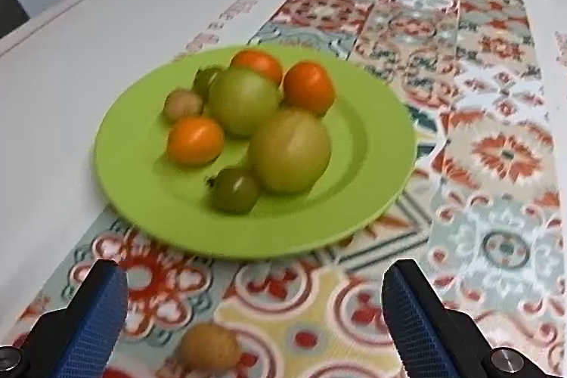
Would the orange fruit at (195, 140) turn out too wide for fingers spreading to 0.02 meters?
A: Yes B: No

A

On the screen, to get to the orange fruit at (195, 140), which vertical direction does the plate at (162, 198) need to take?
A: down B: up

B

